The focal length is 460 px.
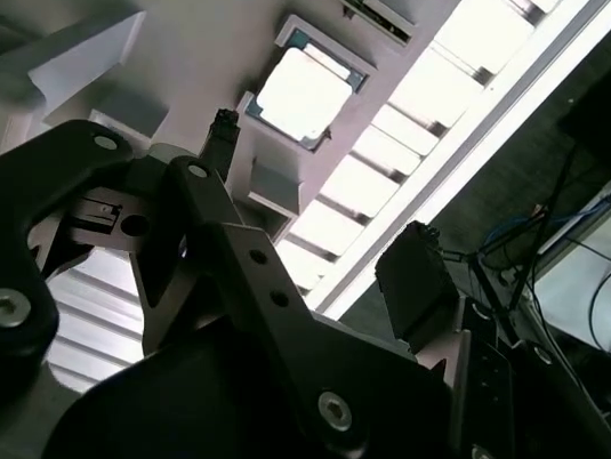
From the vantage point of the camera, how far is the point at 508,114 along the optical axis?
28.3cm

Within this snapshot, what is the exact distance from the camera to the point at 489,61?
26.5cm

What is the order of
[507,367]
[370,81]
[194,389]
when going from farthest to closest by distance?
1. [370,81]
2. [507,367]
3. [194,389]

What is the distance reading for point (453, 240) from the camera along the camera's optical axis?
139.7cm

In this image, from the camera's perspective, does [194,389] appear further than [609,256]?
No

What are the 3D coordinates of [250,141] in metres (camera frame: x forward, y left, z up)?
(0.282, 0.034, 0.055)

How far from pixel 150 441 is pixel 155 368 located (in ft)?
0.038

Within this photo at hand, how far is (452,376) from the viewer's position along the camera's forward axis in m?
0.089

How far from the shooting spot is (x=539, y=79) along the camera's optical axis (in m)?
0.271

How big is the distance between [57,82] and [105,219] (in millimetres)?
100

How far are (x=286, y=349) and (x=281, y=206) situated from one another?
197 millimetres

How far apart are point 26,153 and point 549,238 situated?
1.194m

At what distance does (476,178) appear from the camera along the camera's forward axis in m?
1.277

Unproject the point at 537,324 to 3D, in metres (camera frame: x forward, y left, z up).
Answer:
(1.137, -0.569, -0.234)

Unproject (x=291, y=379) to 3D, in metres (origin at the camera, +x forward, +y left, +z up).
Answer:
(0.065, 0.002, -0.022)

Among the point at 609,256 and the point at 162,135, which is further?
the point at 609,256

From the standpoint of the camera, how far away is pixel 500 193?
4.280ft

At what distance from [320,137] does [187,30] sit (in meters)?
0.095

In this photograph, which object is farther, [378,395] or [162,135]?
[162,135]

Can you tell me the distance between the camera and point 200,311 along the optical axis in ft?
0.307

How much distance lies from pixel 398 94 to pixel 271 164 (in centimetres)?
8.9

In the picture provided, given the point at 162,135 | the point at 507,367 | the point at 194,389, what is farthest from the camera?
the point at 162,135

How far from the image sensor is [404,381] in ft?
0.269
